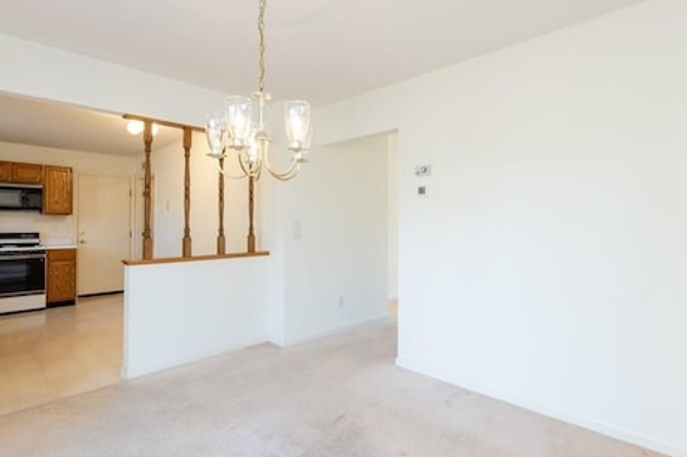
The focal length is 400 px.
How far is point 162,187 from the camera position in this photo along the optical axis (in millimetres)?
6234

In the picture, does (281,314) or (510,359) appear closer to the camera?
(510,359)

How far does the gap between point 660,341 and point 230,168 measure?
428cm

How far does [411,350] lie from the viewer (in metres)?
3.52

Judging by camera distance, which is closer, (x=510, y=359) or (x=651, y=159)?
(x=651, y=159)

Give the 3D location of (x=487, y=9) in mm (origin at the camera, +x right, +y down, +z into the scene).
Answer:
(821, -1272, 2371)

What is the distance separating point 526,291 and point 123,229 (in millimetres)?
6326

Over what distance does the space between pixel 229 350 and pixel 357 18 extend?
308cm

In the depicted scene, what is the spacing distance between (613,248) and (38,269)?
644 cm

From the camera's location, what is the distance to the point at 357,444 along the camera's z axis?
7.56 ft

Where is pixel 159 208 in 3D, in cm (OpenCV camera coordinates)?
(-307, -34, 631)

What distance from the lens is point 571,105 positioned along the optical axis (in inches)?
105

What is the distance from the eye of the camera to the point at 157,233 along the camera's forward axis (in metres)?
6.36

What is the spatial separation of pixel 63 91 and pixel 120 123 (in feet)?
5.82

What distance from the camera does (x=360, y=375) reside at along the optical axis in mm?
3320

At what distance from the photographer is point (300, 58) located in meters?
2.92

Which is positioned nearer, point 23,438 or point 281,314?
point 23,438

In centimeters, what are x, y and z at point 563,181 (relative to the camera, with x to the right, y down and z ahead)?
(141, -31, 270)

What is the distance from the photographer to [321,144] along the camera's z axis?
4265 millimetres

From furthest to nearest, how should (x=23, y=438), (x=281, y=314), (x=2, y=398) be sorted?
(x=281, y=314) > (x=2, y=398) > (x=23, y=438)

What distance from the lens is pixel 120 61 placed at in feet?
9.63

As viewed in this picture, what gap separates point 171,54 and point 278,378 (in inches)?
104

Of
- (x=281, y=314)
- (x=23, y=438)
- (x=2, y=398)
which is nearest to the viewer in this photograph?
(x=23, y=438)
